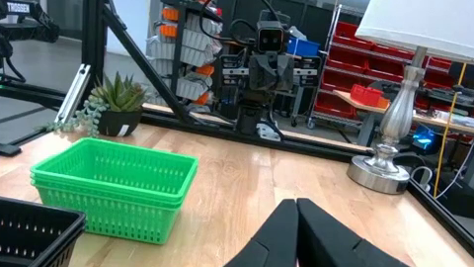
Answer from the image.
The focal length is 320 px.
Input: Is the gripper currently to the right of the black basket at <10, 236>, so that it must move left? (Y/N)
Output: Y.
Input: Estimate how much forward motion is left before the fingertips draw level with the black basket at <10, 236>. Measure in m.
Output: Still 0.133 meters.
